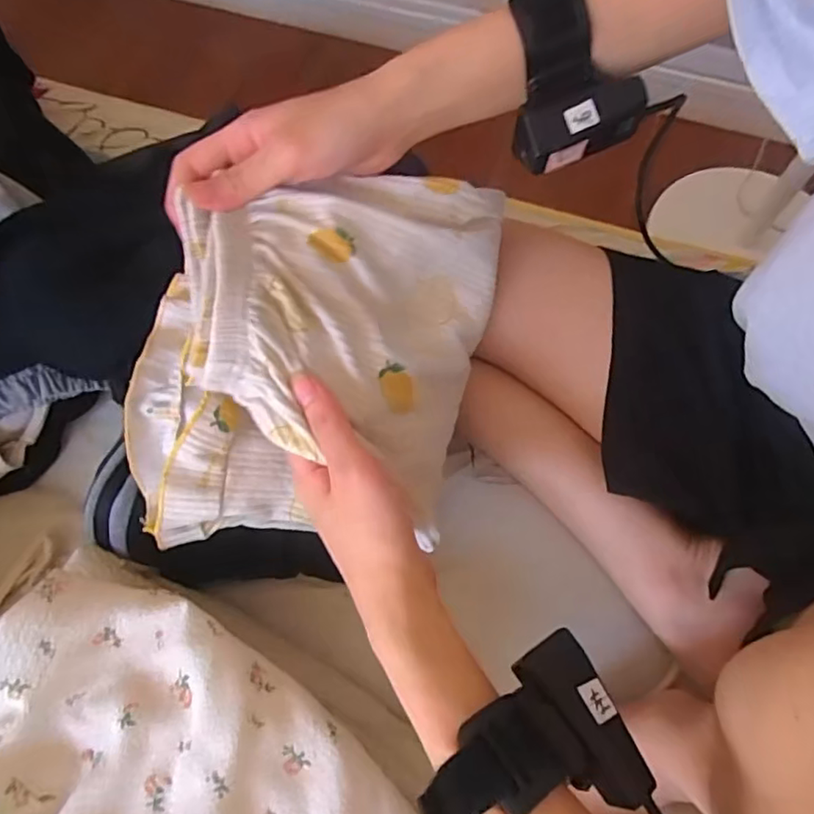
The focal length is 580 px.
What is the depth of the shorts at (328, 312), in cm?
33.9
